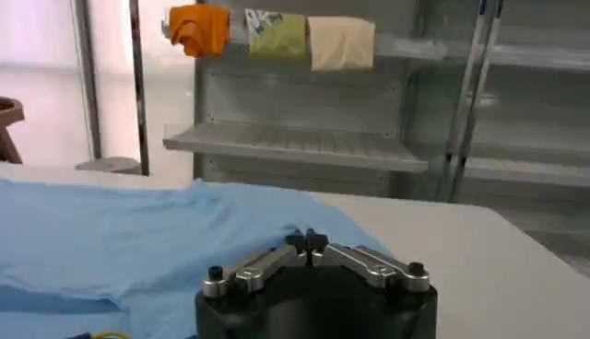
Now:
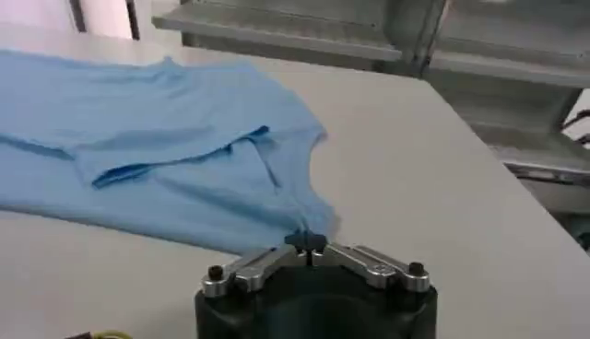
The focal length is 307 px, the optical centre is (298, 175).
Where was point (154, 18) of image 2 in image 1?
[166, 140]
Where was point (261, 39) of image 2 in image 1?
[276, 156]
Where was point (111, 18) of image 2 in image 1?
[126, 140]
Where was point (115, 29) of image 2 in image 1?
[129, 150]
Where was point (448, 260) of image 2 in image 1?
out of view
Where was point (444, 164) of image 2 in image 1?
out of view
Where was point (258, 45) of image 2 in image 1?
[271, 159]
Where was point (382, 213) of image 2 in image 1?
out of view
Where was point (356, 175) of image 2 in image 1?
out of view
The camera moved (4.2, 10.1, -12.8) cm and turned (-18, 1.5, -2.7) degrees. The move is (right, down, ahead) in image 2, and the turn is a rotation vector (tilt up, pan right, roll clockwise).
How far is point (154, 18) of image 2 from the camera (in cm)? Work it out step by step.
Same point in image 1: (166, 140)
Lens distortion: small
Corrected for the turn = (166, 140) rotated by (18, -1.5, 2.7) degrees = (147, 27)
Disparity in y = 27 - 18 = 9 px, too small to triangulate
Depth by eye: about 107.2 cm
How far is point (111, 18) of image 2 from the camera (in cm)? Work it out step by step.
Same point in image 1: (126, 140)
Lens distortion: small
Corrected for the turn = (126, 140) rotated by (18, -1.5, 2.7) degrees = (102, 24)
Disparity in x = 102 - 111 = -9 px, too small to triangulate
Depth by eye: about 163.3 cm
